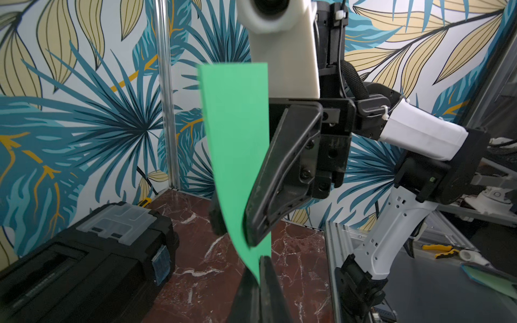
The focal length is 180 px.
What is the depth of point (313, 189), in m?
0.140
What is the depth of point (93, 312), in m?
0.277
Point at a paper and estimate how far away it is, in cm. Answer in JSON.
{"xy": [232, 84], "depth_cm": 5.8}
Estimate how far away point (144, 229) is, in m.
0.402
